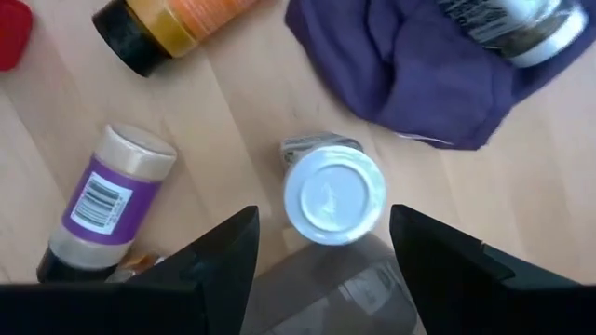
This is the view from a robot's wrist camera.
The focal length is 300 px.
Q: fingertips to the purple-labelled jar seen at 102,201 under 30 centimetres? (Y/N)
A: Y
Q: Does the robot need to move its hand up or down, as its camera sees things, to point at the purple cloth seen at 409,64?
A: up
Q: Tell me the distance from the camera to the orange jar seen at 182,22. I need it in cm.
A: 17.7 centimetres
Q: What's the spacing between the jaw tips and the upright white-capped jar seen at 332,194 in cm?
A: 2.4 centimetres
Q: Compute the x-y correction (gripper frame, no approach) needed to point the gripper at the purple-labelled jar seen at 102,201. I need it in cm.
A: left by 13.1 centimetres, then down by 2.9 centimetres
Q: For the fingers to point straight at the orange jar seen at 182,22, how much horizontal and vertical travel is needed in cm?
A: left by 7.9 centimetres, then up by 7.4 centimetres
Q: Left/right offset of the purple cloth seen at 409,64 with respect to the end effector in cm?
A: right by 6.6 centimetres
